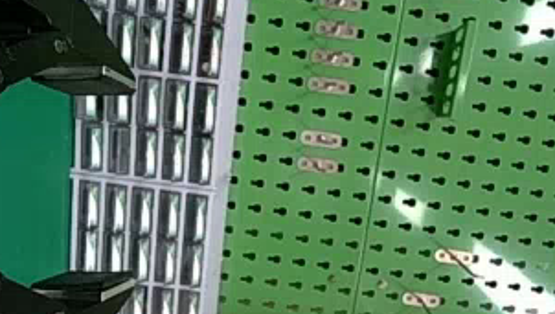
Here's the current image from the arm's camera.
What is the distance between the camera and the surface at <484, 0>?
71.1 centimetres

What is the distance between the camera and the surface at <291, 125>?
76.1 centimetres

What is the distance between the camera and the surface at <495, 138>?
75.0 centimetres

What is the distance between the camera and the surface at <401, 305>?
79.1 centimetres

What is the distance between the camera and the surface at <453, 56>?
69.2 centimetres

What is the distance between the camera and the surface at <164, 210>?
65.0 centimetres

